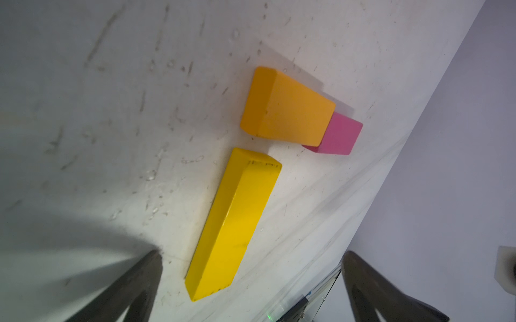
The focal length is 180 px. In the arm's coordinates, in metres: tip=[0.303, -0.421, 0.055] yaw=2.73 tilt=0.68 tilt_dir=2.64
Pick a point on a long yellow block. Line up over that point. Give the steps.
Long yellow block: at (234, 223)
Going straight down, the gripper lands at: (233, 235)
Error right in the picture ~ 0.001 m
Error up in the picture ~ 0.009 m
Picture right, in the arm's axes = (cos(yaw), sin(yaw)) = (cos(2.73), sin(2.73)) = (-0.916, 0.400)
Picture up, in the arm's axes = (-sin(yaw), cos(yaw)) = (-0.400, -0.916)
Move = error right * picture right + error up * picture up = 0.001 * (-0.916, 0.400) + 0.009 * (-0.400, -0.916) = (-0.005, -0.008) m
New position = tip + move = (0.303, -0.421) + (-0.005, -0.008) = (0.298, -0.429) m
Length of the move = sqrt((-0.005)**2 + (-0.008)**2) = 0.009 m
Lined up already (within 0.02 m)? 0.009 < 0.02, so yes
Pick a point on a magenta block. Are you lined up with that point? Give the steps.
Magenta block: at (339, 133)
Going straight down, the gripper lands at: (233, 235)
Error right in the picture ~ 0.095 m
Error up in the picture ~ 0.037 m
Picture right, in the arm's axes = (cos(yaw), sin(yaw)) = (cos(2.73), sin(2.73)) = (-0.916, 0.400)
Picture up, in the arm's axes = (-sin(yaw), cos(yaw)) = (-0.400, -0.916)
Move = error right * picture right + error up * picture up = 0.095 * (-0.916, 0.400) + 0.037 * (-0.400, -0.916) = (-0.102, 0.004) m
New position = tip + move = (0.303, -0.421) + (-0.102, 0.004) = (0.201, -0.417) m
Length of the move = sqrt((-0.102)**2 + 0.004**2) = 0.102 m
Lined up (within 0.02 m)? 0.102 >= 0.02, so no
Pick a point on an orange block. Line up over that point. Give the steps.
Orange block: at (290, 111)
Going straight down, the gripper lands at: (233, 235)
Error right in the picture ~ 0.036 m
Error up in the picture ~ 0.064 m
Picture right, in the arm's axes = (cos(yaw), sin(yaw)) = (cos(2.73), sin(2.73)) = (-0.916, 0.400)
Picture up, in the arm's axes = (-sin(yaw), cos(yaw)) = (-0.400, -0.916)
Move = error right * picture right + error up * picture up = 0.036 * (-0.916, 0.400) + 0.064 * (-0.400, -0.916) = (-0.059, -0.044) m
New position = tip + move = (0.303, -0.421) + (-0.059, -0.044) = (0.244, -0.465) m
Length of the move = sqrt((-0.059)**2 + (-0.044)**2) = 0.074 m
Lined up already (within 0.02 m)? 0.074 >= 0.02, so no
